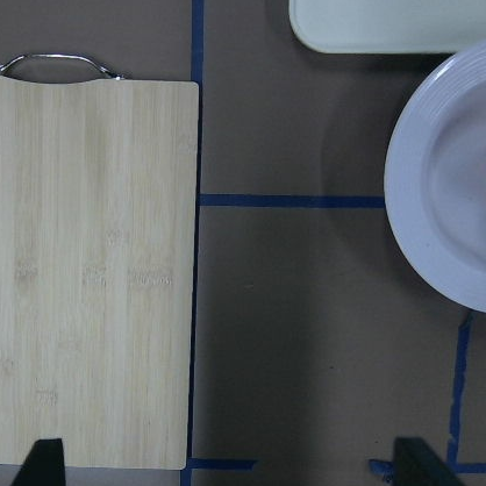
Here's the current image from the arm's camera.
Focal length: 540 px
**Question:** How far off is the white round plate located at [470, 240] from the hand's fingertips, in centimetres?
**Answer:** 38 centimetres

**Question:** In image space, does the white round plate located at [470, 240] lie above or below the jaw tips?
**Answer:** above

